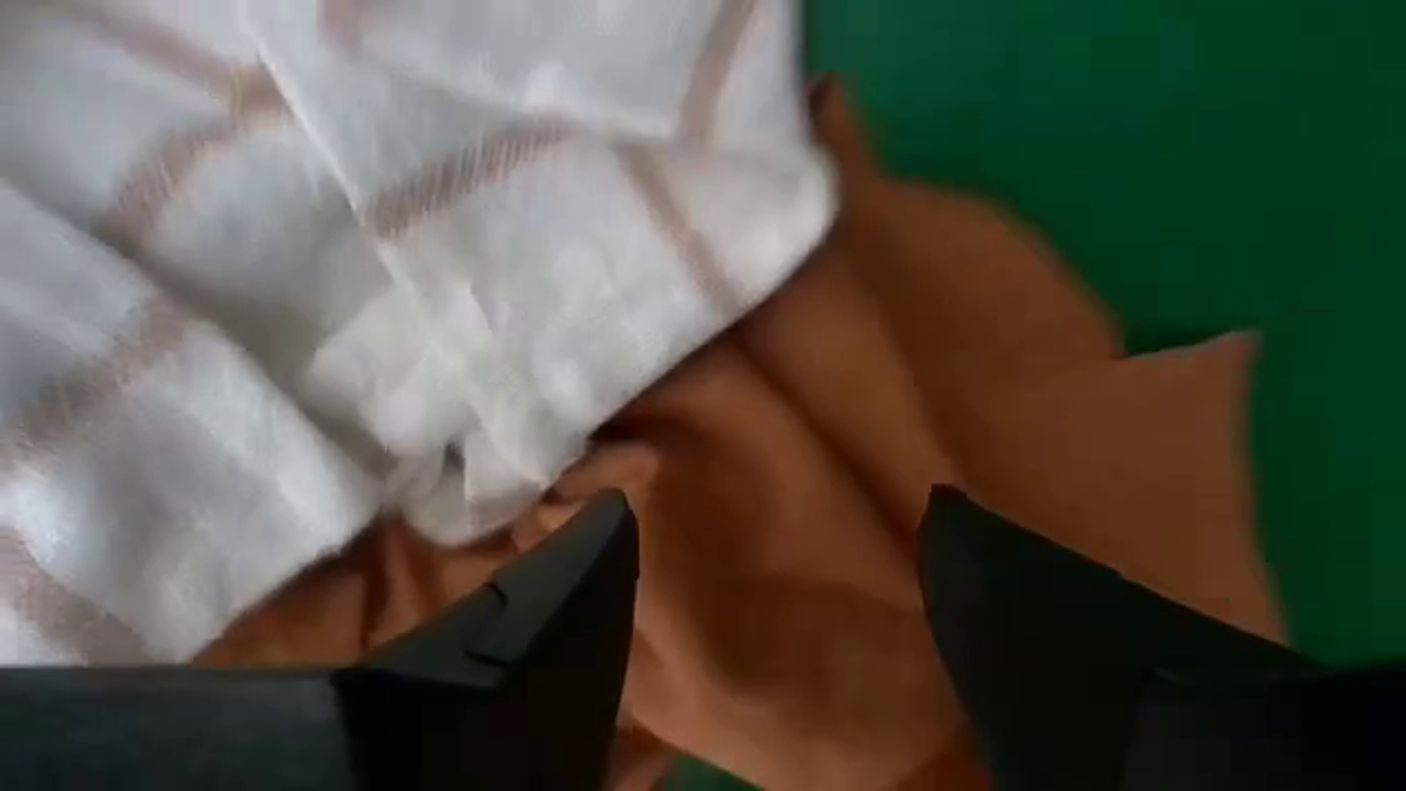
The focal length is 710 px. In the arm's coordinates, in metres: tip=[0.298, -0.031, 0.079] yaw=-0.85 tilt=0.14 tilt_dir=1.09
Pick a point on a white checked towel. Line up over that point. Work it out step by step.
White checked towel: at (330, 286)
Going straight down, the gripper lands at: (771, 477)
Offset right in the picture ≈ -0.072 m
Offset up in the picture ≈ 0.036 m
Picture right, in the arm's axes = (cos(yaw), sin(yaw)) = (cos(-0.85), sin(-0.85)) = (0.660, -0.751)
Picture up, in the arm's axes = (-sin(yaw), cos(yaw)) = (0.751, 0.660)
Move = offset right × picture right + offset up × picture up = -0.072 × (0.660, -0.751) + 0.036 × (0.751, 0.660) = (-0.020, 0.078) m
Target = tip + move = (0.298, -0.031) + (-0.020, 0.078) = (0.278, 0.047) m
Length of the move = √((-0.020)² + 0.078²) = 0.081 m
Lined up before the move (within 0.02 m)? 0.081 ≥ 0.02, so no
